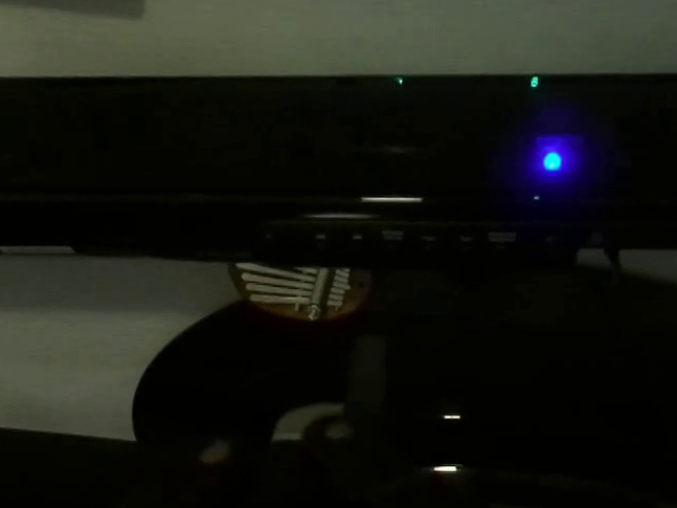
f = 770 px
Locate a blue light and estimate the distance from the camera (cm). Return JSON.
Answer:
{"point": [553, 160], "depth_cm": 26.9}
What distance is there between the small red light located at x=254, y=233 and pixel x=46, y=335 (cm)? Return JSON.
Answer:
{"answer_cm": null}
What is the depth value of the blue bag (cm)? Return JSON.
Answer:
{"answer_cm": null}
